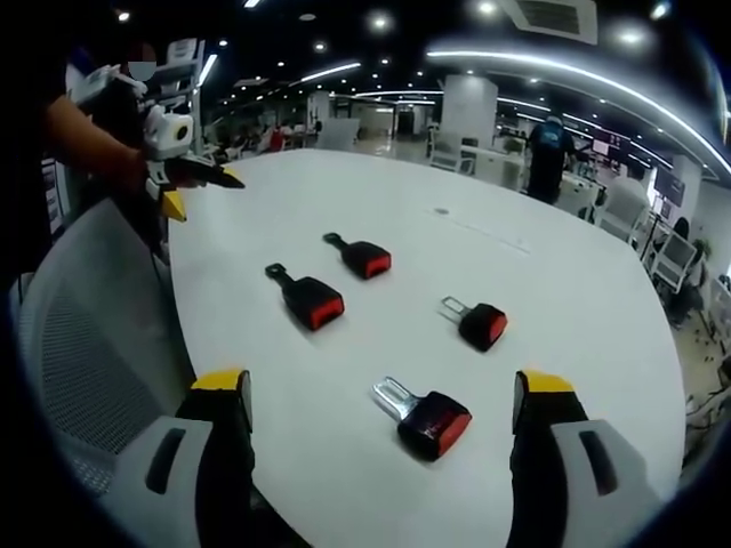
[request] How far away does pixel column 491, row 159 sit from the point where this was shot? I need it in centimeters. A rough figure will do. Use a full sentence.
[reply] Seen from the camera, pixel column 491, row 159 lies at a depth of 240 cm.
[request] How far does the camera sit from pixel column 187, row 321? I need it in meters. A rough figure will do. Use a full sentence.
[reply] The distance between the lens and pixel column 187, row 321 is 0.26 m.
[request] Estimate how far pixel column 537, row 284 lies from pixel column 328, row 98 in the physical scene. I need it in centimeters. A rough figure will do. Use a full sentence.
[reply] The straight-line distance between pixel column 328, row 98 and pixel column 537, row 284 is 653 cm.
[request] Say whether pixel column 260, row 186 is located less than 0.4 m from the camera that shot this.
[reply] no
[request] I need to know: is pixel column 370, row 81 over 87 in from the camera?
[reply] yes
